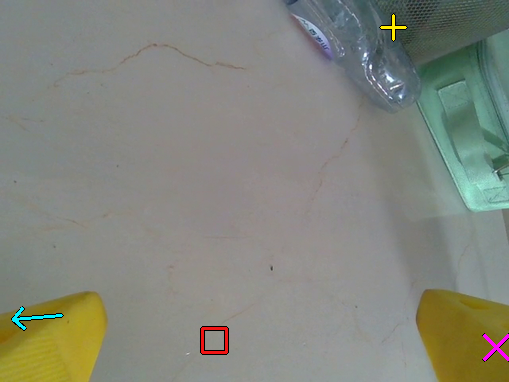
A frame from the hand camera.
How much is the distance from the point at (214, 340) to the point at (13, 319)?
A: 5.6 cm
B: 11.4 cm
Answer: B: 11.4 cm
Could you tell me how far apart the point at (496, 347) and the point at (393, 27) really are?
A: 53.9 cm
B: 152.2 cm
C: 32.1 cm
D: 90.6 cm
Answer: C: 32.1 cm
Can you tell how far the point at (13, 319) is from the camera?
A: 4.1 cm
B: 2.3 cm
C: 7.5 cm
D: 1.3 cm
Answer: C: 7.5 cm
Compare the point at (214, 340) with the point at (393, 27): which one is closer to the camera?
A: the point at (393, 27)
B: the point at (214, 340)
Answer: B: the point at (214, 340)
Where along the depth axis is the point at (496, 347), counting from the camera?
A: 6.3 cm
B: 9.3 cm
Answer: A: 6.3 cm
